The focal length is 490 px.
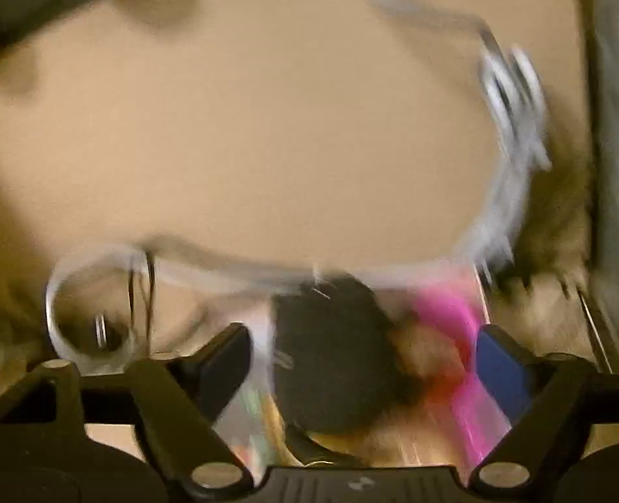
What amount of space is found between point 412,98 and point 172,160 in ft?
0.631

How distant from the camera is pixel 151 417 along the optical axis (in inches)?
2.96

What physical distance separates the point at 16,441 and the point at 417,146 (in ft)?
1.055

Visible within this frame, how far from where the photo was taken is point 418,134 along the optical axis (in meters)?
0.333

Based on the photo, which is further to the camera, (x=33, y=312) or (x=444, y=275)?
(x=33, y=312)

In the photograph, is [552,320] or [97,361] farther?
[97,361]

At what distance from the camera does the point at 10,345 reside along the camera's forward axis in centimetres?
49.1

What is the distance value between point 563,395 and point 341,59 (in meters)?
0.281

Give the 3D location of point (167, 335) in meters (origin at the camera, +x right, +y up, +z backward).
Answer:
(-0.128, -0.075, -0.421)

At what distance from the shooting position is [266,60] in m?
0.316

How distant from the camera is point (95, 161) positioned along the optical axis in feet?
1.262

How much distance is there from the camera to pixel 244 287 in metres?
0.349

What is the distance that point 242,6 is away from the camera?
0.295m

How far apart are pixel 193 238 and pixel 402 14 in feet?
0.827

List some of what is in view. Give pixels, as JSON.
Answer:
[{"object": "black plush toy", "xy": [335, 358]}, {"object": "white cable", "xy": [505, 143]}]

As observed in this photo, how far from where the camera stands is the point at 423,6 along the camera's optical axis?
27.6 centimetres

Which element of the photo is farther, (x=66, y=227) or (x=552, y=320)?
(x=66, y=227)

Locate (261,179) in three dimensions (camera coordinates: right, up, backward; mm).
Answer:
(-38, 56, -374)
